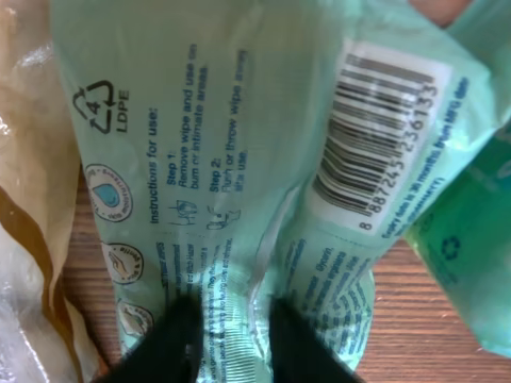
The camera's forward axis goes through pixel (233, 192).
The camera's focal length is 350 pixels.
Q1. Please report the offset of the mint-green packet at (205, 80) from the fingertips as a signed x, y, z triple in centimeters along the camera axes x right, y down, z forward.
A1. (-0.4, -5.4, -3.4)

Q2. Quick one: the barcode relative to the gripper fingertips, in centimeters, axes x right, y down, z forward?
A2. (2.8, -5.1, -3.6)

